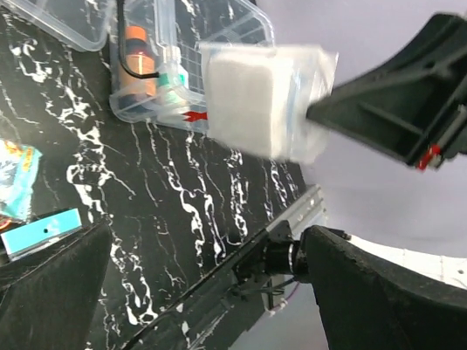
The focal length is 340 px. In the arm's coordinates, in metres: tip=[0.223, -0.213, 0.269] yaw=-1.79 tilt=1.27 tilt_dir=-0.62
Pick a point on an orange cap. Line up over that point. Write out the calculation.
Orange cap: at (133, 32)
Where the gripper would land: (1, 241)
Offset right in the picture ≈ 0.107 m
Offset up in the picture ≈ 0.252 m
Picture right, in the arm's axes = (cos(yaw), sin(yaw)) = (cos(-1.79), sin(-1.79)) = (-0.217, -0.976)
Picture up, in the arm's axes = (-sin(yaw), cos(yaw)) = (0.976, -0.217)
Move = offset right × picture right + offset up × picture up = 0.107 × (-0.217, -0.976) + 0.252 × (0.976, -0.217) = (0.223, -0.159) m
New position = tip + move = (0.223, -0.213) + (0.223, -0.159) = (0.446, -0.372) m
Length of the move = √(0.223² + (-0.159)²) = 0.274 m
Lined up to begin with (within 0.02 m)? 0.274 ≥ 0.02, so no
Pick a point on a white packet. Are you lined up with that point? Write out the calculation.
White packet: at (262, 89)
Where the gripper would land: (1, 241)
Offset right in the picture ≈ 0.080 m
Offset up in the picture ≈ 0.104 m
Picture right, in the arm's axes = (cos(yaw), sin(yaw)) = (cos(-1.79), sin(-1.79)) = (-0.217, -0.976)
Picture up, in the arm's axes = (-sin(yaw), cos(yaw)) = (0.976, -0.217)
Move = offset right × picture right + offset up × picture up = 0.080 × (-0.217, -0.976) + 0.104 × (0.976, -0.217) = (0.084, -0.101) m
New position = tip + move = (0.223, -0.213) + (0.084, -0.101) = (0.307, -0.314) m
Length of the move = √(0.084² + (-0.101)²) = 0.131 m
Lined up (within 0.02 m)? 0.131 ≥ 0.02, so no
